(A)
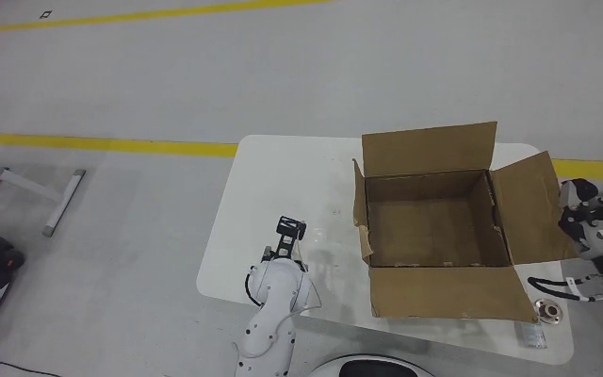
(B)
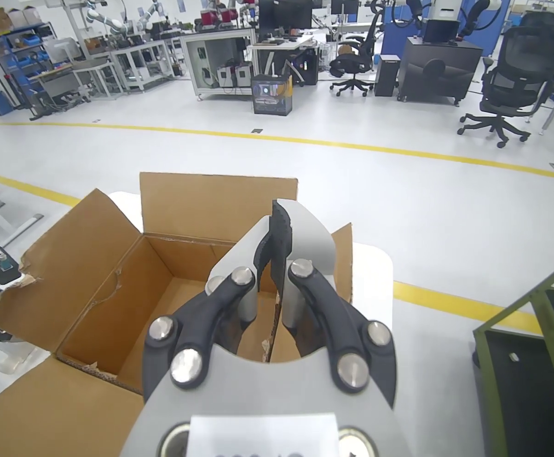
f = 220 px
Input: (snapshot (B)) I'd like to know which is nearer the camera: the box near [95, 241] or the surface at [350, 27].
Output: box near [95, 241]
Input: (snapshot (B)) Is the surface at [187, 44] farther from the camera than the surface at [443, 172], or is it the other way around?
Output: surface at [187, 44]
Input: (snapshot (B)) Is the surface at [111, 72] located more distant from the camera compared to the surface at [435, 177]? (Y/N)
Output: Y
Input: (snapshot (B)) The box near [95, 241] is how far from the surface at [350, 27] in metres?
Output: 5.48
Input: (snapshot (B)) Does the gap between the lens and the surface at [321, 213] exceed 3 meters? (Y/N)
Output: N
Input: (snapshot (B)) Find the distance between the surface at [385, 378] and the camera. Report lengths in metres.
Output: 0.06
